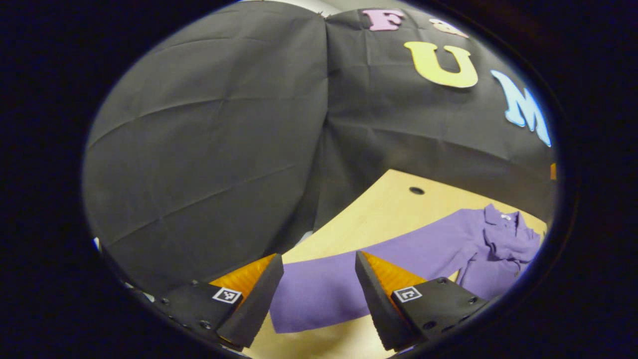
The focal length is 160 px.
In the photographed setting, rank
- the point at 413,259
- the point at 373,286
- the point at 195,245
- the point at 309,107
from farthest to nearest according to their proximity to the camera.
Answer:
the point at 309,107 → the point at 195,245 → the point at 413,259 → the point at 373,286

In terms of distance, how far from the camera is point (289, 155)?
0.80m

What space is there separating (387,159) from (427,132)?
26.4 centimetres

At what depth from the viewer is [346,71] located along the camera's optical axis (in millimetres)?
693

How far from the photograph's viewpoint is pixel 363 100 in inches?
28.11

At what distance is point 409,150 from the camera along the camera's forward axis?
639 millimetres

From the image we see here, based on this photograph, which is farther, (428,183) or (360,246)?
(428,183)

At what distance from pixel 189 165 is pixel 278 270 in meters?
0.56

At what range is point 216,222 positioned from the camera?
56.9 cm

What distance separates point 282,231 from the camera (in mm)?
892

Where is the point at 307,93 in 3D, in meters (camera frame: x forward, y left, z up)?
(0.749, 0.061, 0.559)

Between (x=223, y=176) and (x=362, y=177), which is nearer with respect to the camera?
(x=223, y=176)

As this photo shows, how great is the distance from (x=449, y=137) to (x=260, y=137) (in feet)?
2.71

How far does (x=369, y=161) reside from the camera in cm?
81.8

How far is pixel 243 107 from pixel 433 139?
0.82 m

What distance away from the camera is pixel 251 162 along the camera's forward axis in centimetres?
64.7

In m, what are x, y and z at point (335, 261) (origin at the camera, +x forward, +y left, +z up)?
(0.233, -0.027, -0.145)

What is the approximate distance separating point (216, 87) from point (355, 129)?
2.388 ft

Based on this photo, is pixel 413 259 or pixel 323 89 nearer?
pixel 413 259

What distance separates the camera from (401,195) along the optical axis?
17.28 inches

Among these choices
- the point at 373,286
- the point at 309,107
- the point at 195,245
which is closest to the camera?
the point at 373,286

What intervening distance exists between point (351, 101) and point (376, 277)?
90.5 centimetres

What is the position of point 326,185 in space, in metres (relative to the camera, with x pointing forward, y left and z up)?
(1.071, -0.053, -0.018)
